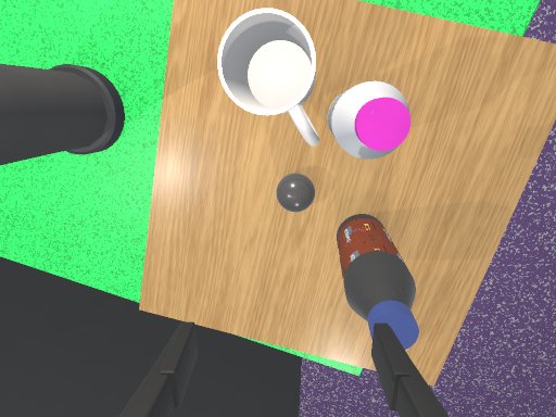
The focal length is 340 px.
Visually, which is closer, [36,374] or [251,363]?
[36,374]

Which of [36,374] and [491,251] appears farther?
[36,374]

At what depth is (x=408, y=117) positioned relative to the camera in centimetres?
19.3

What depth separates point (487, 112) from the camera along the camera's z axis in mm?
328

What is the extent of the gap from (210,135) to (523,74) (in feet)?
1.005

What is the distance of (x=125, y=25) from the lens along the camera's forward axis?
1.117 ft

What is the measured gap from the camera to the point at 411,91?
0.330 metres

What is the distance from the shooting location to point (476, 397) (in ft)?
3.884

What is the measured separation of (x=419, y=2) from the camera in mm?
309

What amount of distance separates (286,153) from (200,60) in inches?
4.98

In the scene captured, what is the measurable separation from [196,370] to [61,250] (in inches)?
17.62

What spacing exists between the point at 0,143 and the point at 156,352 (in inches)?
25.39

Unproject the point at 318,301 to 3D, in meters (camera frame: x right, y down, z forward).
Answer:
(0.048, 0.110, 0.405)

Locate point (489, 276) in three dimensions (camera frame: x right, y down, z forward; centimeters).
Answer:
(65.2, 20.9, 105.5)

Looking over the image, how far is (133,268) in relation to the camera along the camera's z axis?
0.419 metres

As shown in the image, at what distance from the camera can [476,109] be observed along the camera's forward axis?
0.329m

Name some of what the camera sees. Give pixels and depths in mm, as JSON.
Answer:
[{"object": "bottle", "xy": [377, 277], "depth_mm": 247}, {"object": "ball", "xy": [295, 192], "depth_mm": 330}, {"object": "mug", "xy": [269, 66], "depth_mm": 333}]

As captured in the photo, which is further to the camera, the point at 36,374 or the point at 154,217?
the point at 36,374
